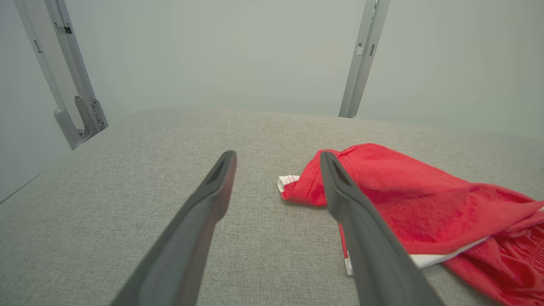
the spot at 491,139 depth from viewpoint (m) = 0.41
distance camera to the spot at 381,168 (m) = 0.20
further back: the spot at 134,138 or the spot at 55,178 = spot at 134,138
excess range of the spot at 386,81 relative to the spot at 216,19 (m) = 0.09
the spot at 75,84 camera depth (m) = 0.70
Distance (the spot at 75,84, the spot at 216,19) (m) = 0.56
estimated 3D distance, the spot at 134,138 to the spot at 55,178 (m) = 0.11
